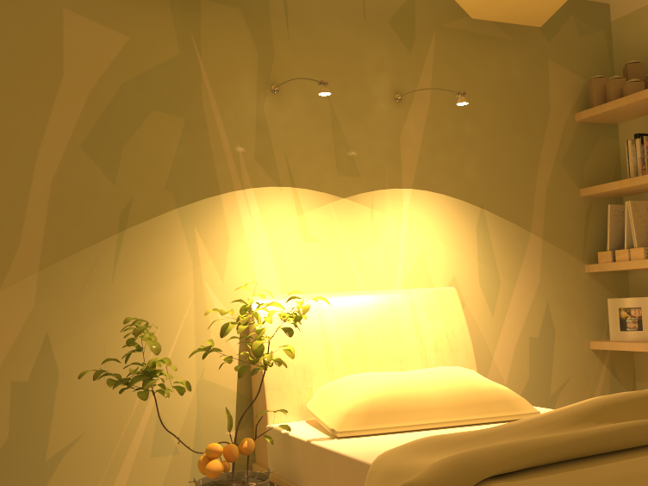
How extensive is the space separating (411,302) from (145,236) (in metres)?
1.21

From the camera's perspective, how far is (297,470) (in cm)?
268

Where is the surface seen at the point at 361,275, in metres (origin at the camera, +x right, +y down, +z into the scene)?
(0.17, 0.15, 3.45)

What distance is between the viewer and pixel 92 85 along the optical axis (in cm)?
304

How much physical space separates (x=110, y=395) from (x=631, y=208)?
259 centimetres

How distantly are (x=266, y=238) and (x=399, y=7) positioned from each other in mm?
1308

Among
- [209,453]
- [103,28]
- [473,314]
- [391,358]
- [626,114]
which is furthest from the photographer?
[626,114]

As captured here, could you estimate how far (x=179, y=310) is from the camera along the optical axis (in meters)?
3.09

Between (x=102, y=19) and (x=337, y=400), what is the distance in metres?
1.76

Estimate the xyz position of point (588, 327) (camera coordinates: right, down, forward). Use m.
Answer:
(1.38, 0.44, 3.97)

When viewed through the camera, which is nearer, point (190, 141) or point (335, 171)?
point (190, 141)

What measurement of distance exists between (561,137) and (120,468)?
2.70m

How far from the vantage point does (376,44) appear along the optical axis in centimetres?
359

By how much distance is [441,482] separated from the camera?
1.68 metres

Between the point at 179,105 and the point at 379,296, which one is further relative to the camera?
the point at 379,296

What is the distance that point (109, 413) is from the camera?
2941 millimetres

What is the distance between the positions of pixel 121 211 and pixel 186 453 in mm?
1004

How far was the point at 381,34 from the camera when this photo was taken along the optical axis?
11.8 ft

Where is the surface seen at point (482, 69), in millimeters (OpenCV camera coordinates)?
(791, -863, 3837)

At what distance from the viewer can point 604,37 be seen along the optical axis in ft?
13.8

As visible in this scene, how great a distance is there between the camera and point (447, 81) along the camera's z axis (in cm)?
374

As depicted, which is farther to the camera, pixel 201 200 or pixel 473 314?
pixel 473 314

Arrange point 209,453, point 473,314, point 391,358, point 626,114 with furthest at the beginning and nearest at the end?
point 626,114
point 473,314
point 391,358
point 209,453
